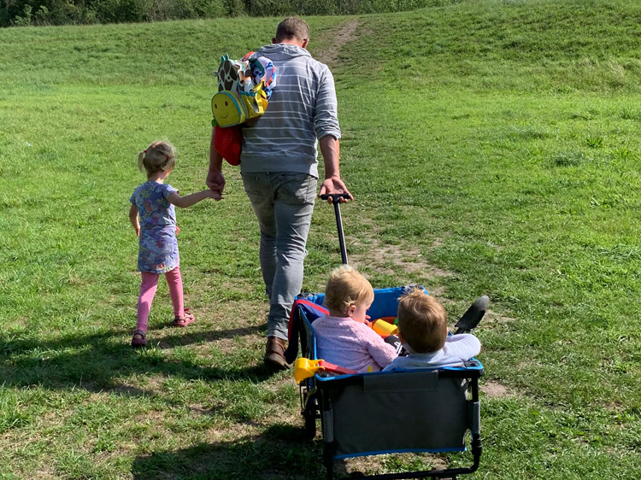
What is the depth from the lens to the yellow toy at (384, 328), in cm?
351.8
